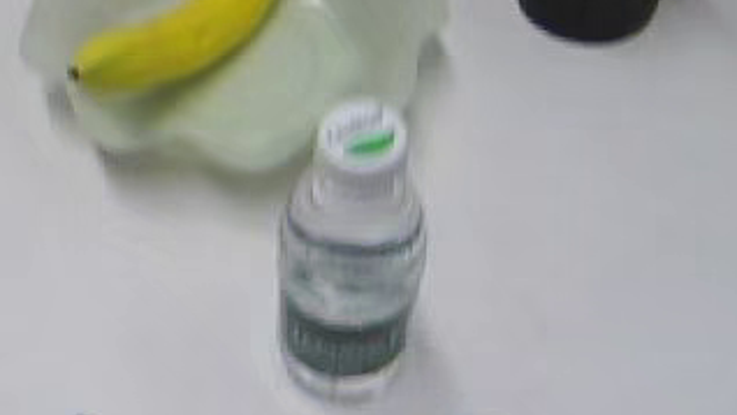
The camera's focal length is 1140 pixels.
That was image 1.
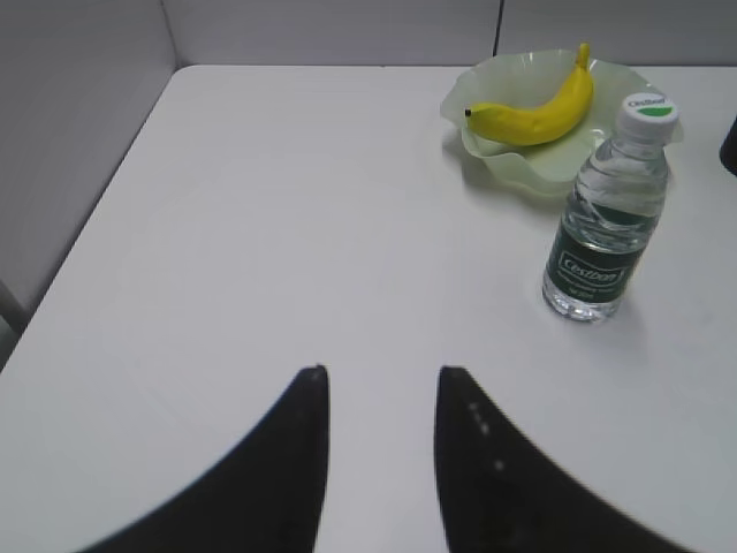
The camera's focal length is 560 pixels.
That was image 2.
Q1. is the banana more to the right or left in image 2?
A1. right

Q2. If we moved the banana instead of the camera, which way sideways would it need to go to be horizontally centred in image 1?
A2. right

